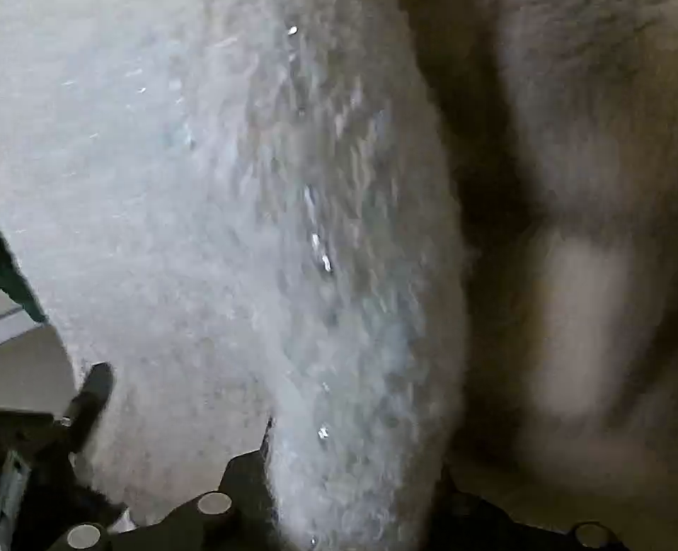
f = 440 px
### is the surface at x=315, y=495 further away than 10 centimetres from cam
nope

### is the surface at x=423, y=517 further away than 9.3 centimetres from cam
nope

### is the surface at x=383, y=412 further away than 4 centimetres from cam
yep

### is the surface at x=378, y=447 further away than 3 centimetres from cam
yep

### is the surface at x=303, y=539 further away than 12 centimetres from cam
nope

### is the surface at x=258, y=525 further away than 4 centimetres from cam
yep

